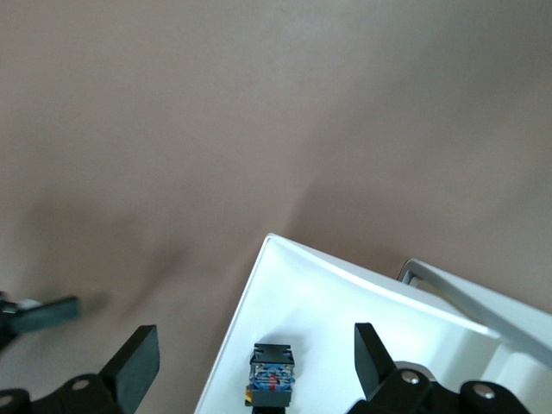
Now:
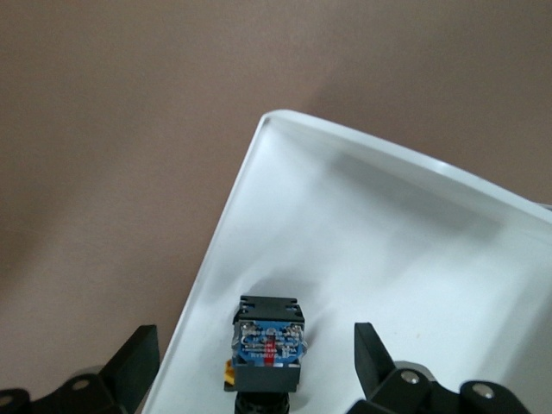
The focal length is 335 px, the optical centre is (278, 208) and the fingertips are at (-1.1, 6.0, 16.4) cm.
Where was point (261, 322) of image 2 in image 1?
[267, 364]
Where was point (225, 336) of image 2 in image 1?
[244, 369]
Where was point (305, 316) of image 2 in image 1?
[295, 359]
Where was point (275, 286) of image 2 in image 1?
[277, 337]
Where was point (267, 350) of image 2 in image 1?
[271, 381]
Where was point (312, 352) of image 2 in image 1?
[300, 380]
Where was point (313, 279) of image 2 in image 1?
[301, 333]
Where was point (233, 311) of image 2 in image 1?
[249, 354]
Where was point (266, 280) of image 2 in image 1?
[271, 334]
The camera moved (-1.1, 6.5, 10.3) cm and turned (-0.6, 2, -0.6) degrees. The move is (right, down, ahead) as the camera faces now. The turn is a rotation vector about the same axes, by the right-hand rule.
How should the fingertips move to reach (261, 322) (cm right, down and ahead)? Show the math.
Same point in image 1: (267, 364)
Lens distortion: small
Corrected for the turn = (267, 364) rotated by (0.6, -2, 0.6) degrees = (254, 360)
Disparity in y = 360 - 322 = 38 px
Pixels from centre = 360 - 208 = 152 px
Depth = (focal length * move down - pixels from centre * move ahead) / disparity = (335 * 6.5 - 152 * 10.3) / 38 = (2177.5 - 1565.6) / 38 = 611.9 / 38 = 16.1 cm
Right of the camera = (x - centre x) * depth / focal length = (261 - 278) * 16.1 / 335 = -0.8 cm
Down from the camera = (y - centre y) * depth / focal length = (322 - 208) * 16.1 / 335 = 5.5 cm
From the fingertips = (right, down, depth) - fingertips = (-0.8, 5.5, 16.1) - (-1.1, 6.0, 16.4) = (0.3, -0.5, -0.3) cm
Between the fingers? yes
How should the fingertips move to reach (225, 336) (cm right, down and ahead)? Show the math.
Same point in image 1: (244, 369)
Lens distortion: small
Corrected for the turn = (244, 369) rotated by (0.6, -2, 0.6) degrees = (231, 365)
Disparity in y = 365 - 336 = 29 px
Pixels from centre = 365 - 208 = 157 px
Depth = (focal length * move down - pixels from centre * move ahead) / disparity = (335 * 6.5 - 157 * 10.3) / 29 = (2177.5 - 1617.1) / 29 = 560.4 / 29 = 19.3 cm
Right of the camera = (x - centre x) * depth / focal length = (225 - 278) * 19.3 / 335 = -3.1 cm
Down from the camera = (y - centre y) * depth / focal length = (336 - 208) * 19.3 / 335 = 7.4 cm
From the fingertips = (right, down, depth) - fingertips = (-3.1, 7.4, 19.3) - (-1.1, 6.0, 16.4) = (-2.0, 1.4, 2.9) cm
Between the fingers? no
